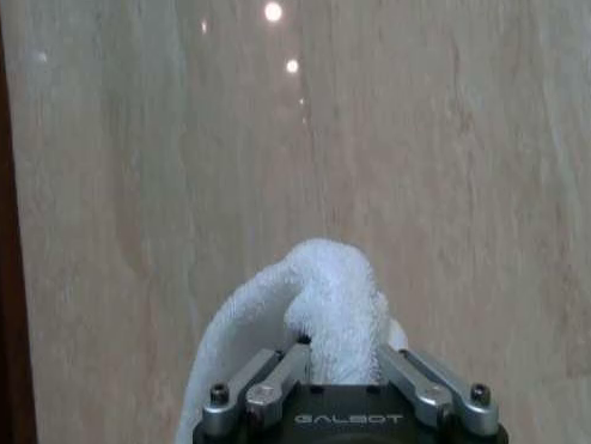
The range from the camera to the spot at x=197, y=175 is 364 millimeters.
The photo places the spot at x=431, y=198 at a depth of 356 millimeters.
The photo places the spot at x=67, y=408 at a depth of 365 millimeters.
